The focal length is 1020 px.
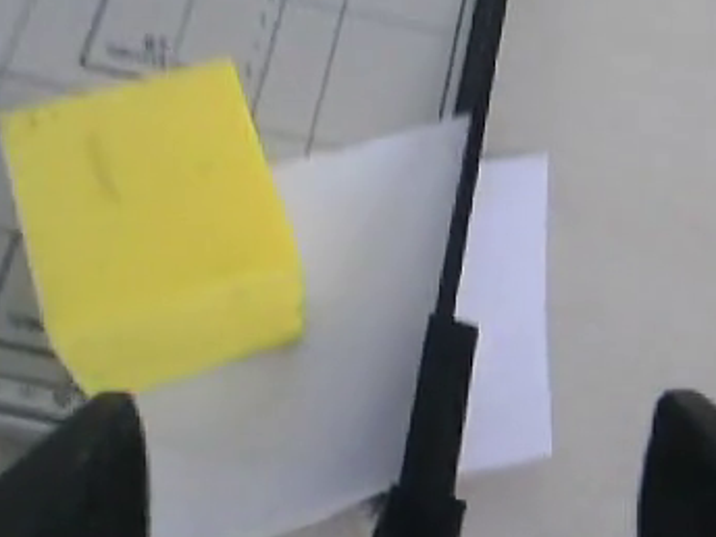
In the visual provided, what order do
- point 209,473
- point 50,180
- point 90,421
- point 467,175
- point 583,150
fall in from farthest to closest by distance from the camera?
point 583,150 → point 467,175 → point 209,473 → point 50,180 → point 90,421

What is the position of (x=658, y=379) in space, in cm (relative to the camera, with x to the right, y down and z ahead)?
(10.2, 3.8, 35.0)

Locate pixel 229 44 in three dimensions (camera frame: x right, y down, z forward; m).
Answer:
(-0.044, -0.076, 0.347)

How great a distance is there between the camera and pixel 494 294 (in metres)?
0.343

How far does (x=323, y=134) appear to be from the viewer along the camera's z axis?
0.337 metres

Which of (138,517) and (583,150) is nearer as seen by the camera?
(138,517)

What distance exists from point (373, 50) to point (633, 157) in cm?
10.7

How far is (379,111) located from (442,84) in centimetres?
2.4

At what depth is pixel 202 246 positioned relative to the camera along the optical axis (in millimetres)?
255

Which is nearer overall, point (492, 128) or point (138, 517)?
point (138, 517)

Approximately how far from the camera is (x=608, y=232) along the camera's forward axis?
1.204 ft

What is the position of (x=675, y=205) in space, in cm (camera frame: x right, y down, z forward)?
(11.6, -2.3, 37.1)

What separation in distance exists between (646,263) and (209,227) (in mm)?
176

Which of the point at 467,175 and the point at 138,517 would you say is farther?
the point at 467,175

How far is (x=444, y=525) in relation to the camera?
0.862 feet

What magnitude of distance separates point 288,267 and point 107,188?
0.050 meters

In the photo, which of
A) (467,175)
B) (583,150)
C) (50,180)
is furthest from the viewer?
(583,150)

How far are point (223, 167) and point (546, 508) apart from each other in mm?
158

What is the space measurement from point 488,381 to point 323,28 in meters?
0.132

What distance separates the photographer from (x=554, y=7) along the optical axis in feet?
1.304

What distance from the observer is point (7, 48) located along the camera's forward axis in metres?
0.344

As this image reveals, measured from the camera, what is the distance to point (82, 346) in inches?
9.93

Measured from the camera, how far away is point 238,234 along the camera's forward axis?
0.840 ft
